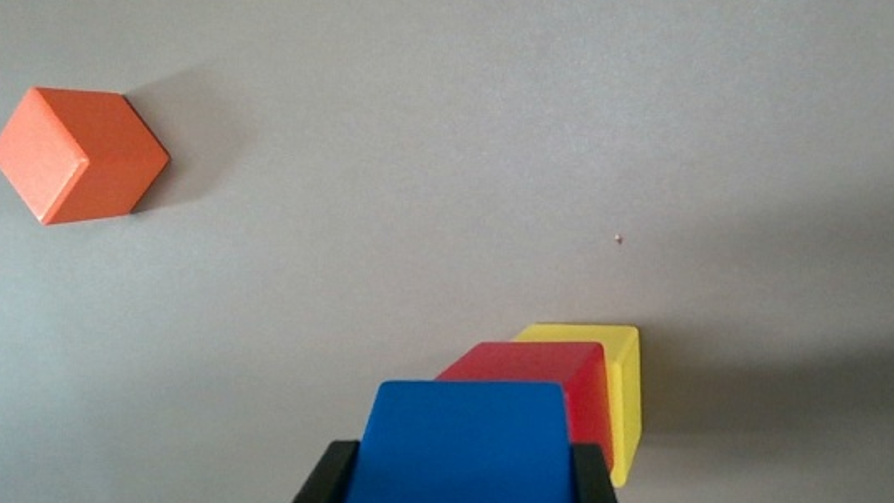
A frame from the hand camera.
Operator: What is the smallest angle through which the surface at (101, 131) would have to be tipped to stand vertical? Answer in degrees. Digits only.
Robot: 3
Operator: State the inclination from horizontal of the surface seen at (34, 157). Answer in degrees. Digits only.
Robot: 1
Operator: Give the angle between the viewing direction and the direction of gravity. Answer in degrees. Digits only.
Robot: 27
